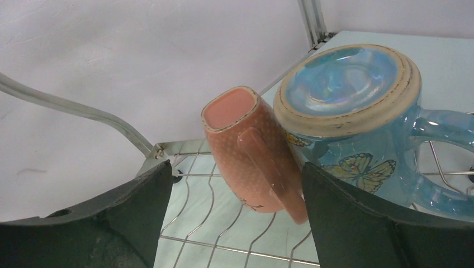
On the horizontal interval spanning the centers of the beige patterned cup at (257, 166) and the light blue cup at (358, 125), which end, left or right, is the light blue cup at (358, 125) at?
=> right
If the arm drove the camera straight at either of the beige patterned cup at (257, 166) or the light blue cup at (358, 125) at the same speed, which would leave less time to stop before impact?
=> the light blue cup
If the gripper closed right now aiming at the light blue cup at (358, 125), on which side of the light blue cup at (358, 125), from the camera's view, would the gripper close, right or left?
=> left
Dragging both straight at the camera, does the beige patterned cup at (257, 166) reach it after the light blue cup at (358, 125)?
=> yes
